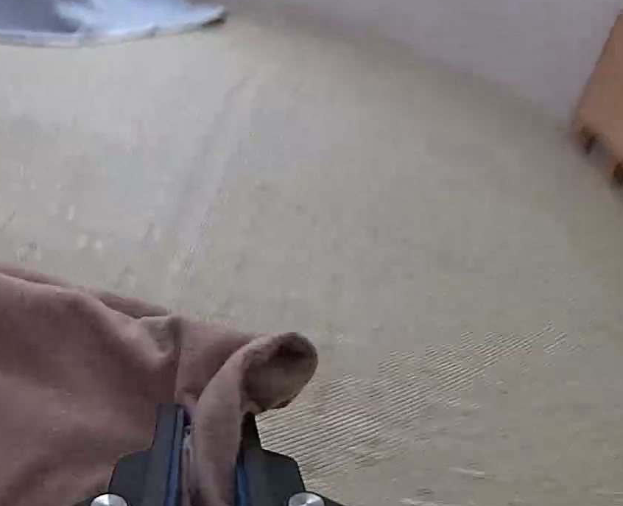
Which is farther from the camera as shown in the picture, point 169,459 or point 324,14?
point 324,14

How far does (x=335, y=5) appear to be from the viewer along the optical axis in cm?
106.2

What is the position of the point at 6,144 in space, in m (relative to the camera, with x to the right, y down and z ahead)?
(-0.263, -0.105, 0.328)

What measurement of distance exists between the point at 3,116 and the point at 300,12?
912 mm

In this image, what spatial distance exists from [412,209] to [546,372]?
193 millimetres

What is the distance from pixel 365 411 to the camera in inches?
9.30

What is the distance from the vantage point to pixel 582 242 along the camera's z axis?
541 mm

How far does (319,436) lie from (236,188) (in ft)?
0.712

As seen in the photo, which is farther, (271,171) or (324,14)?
(324,14)

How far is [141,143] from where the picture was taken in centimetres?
38.1

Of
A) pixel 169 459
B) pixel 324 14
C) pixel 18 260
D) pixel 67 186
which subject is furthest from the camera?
pixel 324 14

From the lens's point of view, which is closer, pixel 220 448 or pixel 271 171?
pixel 220 448

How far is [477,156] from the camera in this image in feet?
2.039

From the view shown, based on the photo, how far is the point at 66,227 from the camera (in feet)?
0.888

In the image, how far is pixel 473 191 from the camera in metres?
0.515

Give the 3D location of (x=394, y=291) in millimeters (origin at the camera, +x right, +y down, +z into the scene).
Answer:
(60, 26, 322)

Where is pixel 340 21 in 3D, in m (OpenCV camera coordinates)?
(0.105, -0.606, 1.088)

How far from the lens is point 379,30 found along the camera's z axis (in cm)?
109.4

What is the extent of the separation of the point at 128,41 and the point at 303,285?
555 mm

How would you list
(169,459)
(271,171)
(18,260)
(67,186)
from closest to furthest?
(169,459) → (18,260) → (67,186) → (271,171)

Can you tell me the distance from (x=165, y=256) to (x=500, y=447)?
0.245 metres

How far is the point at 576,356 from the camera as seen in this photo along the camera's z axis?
1.127 feet

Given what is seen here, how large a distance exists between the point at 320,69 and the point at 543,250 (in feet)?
1.498
